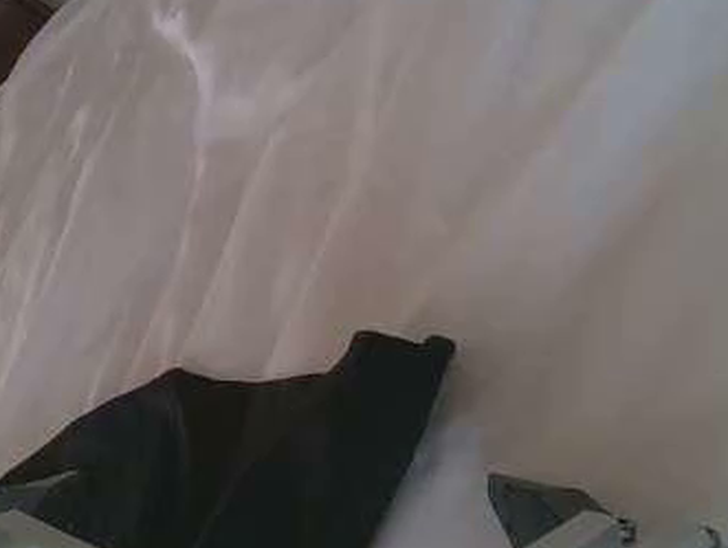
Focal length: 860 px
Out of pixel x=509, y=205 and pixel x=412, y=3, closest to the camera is pixel x=509, y=205.
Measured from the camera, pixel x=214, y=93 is 524 millimeters away.
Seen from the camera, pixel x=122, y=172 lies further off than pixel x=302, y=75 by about 128 millimeters.
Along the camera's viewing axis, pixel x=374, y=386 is 245 millimeters out.
